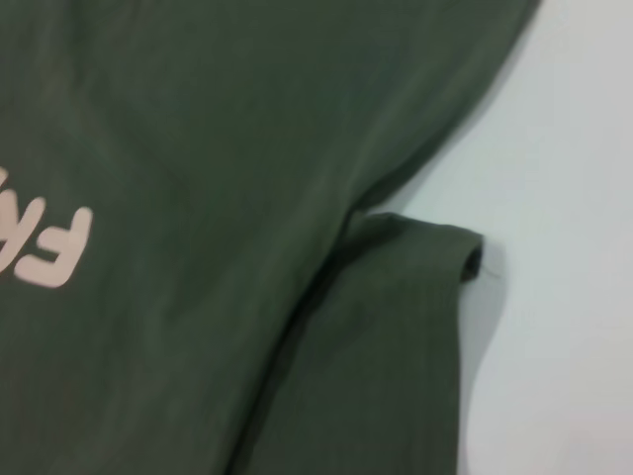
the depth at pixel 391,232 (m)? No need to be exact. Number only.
0.31

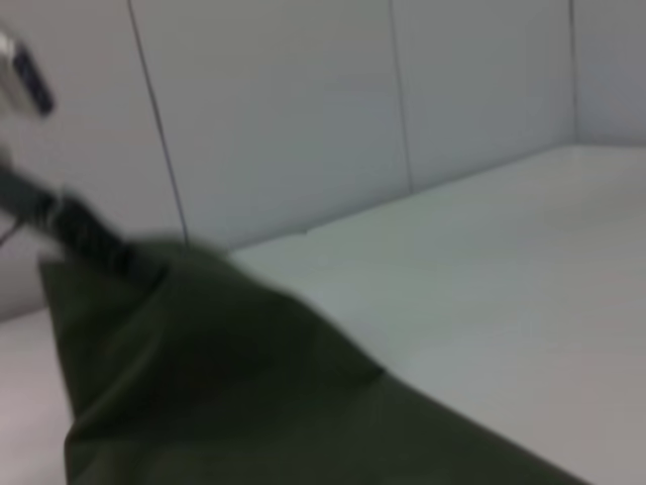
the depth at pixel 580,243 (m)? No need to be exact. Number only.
0.66

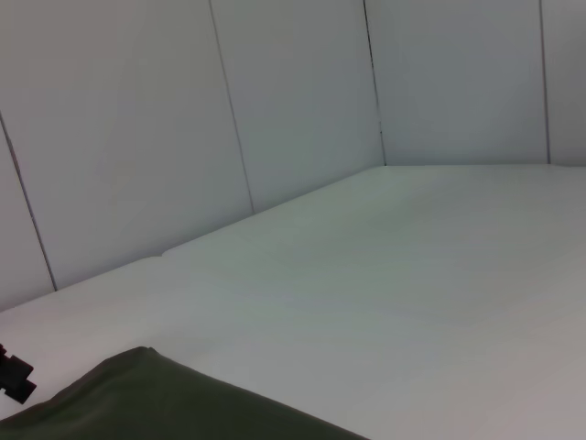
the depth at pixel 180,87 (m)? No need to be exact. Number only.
0.95

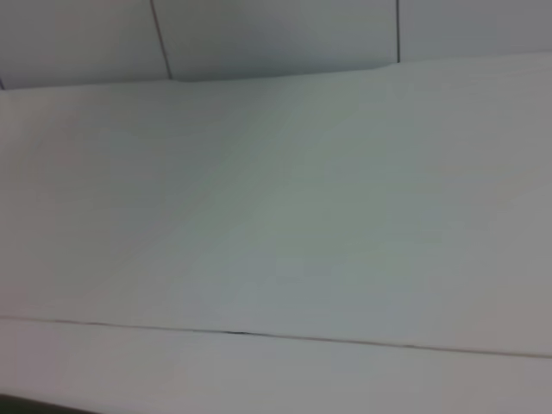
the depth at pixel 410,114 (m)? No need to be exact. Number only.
0.66

